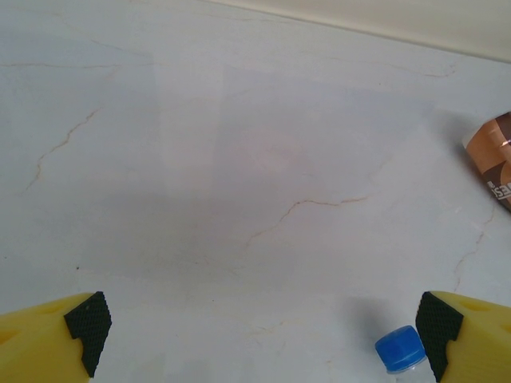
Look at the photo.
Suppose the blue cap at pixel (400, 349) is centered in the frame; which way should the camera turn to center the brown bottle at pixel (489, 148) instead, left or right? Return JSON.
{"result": "right"}
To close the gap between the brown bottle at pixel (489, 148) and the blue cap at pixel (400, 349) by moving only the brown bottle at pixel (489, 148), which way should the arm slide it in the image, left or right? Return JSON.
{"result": "left"}
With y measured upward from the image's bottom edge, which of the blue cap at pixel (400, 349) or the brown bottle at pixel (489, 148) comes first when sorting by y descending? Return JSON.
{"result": "the brown bottle"}
